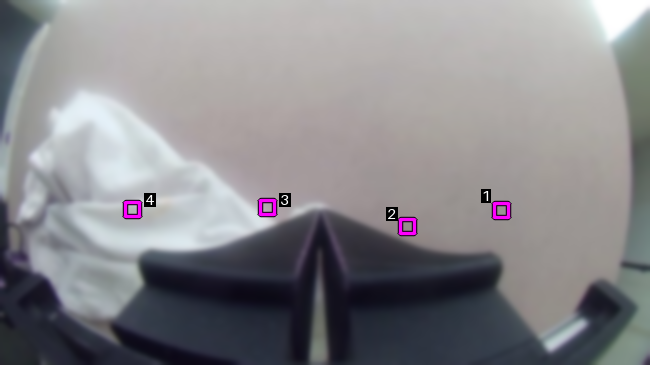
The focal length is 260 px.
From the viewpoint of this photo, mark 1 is 16 cm away.
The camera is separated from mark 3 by 18 cm.
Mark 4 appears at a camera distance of 17 cm.
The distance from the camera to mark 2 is 17 cm.
